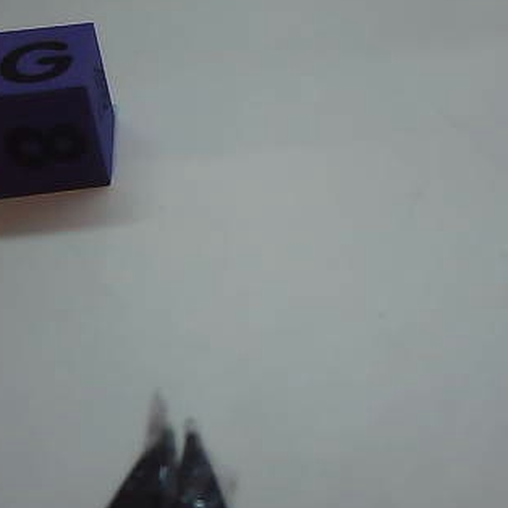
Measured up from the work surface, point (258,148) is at 0 inches.
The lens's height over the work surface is 8 inches.
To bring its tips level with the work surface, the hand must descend 5 inches.
